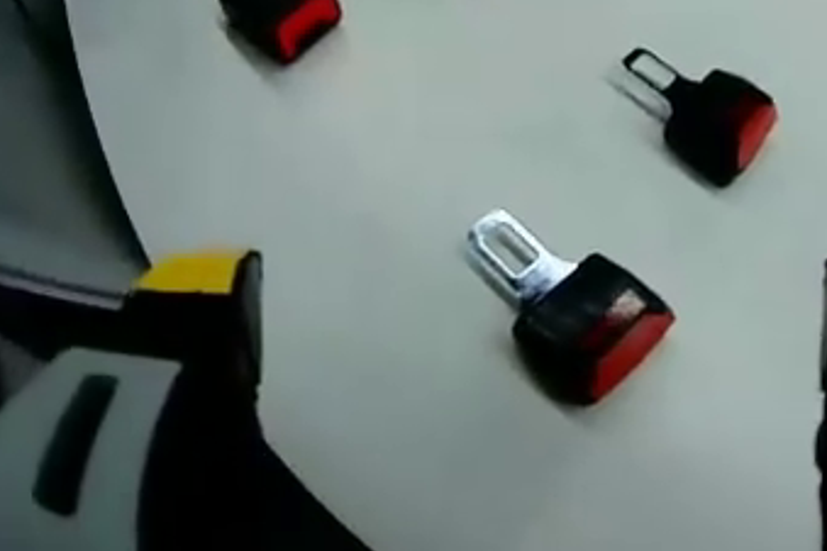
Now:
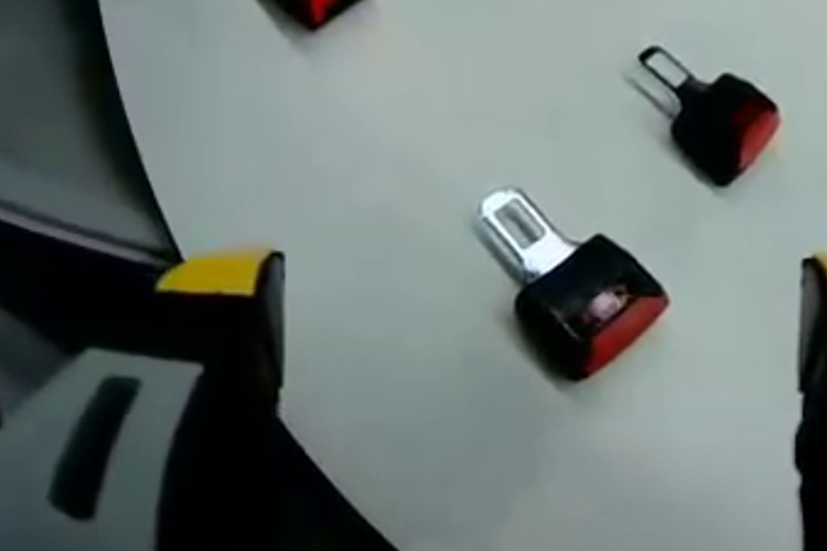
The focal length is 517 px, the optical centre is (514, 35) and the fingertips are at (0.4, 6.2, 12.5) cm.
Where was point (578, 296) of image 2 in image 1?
[578, 319]
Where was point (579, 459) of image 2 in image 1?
[587, 481]
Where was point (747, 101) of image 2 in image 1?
[741, 96]
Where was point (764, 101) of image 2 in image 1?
[759, 95]
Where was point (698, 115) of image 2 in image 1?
[690, 116]
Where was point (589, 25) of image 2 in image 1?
[566, 32]
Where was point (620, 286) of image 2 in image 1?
[622, 305]
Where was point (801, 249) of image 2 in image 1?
[822, 251]
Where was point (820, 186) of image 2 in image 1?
[821, 177]
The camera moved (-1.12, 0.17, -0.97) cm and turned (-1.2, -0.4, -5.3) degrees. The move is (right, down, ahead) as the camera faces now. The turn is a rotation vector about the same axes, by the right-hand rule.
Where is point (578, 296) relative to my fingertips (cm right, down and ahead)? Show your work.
Match in image 1: (578, 319)
Lens distortion: too large to triangulate
Depth ≈ 17.8 cm
Right of the camera ≈ 2.5 cm
Down from the camera ≈ 9.9 cm
From the fingertips = (right, down, depth) - fingertips = (2.5, 9.9, 17.8) - (0.4, 6.2, 12.5) = (2.1, 3.7, 5.3) cm
Would the fingertips close on that exact spot? no
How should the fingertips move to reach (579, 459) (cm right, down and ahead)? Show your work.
Match in image 1: (587, 481)
Lens distortion: too large to triangulate
Depth ≈ 15.2 cm
Right of the camera ≈ 2.6 cm
Down from the camera ≈ 16.8 cm
From the fingertips = (right, down, depth) - fingertips = (2.6, 16.8, 15.2) - (0.4, 6.2, 12.5) = (2.2, 10.6, 2.7) cm
Would the fingertips close on that exact spot? no
